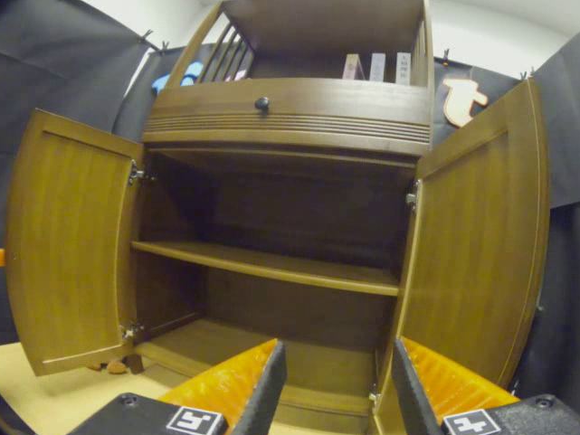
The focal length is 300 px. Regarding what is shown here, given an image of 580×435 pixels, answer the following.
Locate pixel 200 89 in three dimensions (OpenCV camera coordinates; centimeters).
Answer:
(-18.8, -28.5, 51.1)

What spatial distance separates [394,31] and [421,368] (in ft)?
3.080

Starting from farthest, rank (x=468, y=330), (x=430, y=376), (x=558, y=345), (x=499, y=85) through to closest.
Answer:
1. (x=499, y=85)
2. (x=558, y=345)
3. (x=468, y=330)
4. (x=430, y=376)

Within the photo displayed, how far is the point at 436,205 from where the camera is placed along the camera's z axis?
1.070 ft

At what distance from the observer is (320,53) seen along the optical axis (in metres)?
0.878

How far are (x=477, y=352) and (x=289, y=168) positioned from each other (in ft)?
1.681

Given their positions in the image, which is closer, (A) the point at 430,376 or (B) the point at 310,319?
(A) the point at 430,376

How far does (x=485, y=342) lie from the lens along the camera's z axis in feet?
0.508

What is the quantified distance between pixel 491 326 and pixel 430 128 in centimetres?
37.3

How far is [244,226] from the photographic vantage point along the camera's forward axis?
814 millimetres

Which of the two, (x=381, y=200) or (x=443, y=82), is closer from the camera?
(x=381, y=200)

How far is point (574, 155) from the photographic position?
1.910ft

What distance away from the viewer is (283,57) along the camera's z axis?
93.3 cm

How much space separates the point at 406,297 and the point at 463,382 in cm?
32.5

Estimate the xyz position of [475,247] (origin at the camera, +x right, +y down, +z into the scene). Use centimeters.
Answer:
(15.4, 2.8, 20.7)

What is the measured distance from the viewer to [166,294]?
664 mm

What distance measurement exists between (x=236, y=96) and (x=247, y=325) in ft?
2.258

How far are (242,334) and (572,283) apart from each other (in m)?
1.031

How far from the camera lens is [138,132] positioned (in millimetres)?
1061

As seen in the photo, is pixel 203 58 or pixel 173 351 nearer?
pixel 173 351

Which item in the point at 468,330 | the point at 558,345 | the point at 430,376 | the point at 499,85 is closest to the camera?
the point at 430,376

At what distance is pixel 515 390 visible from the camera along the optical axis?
0.716 m

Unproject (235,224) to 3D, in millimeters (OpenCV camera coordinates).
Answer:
(-155, 22, 819)
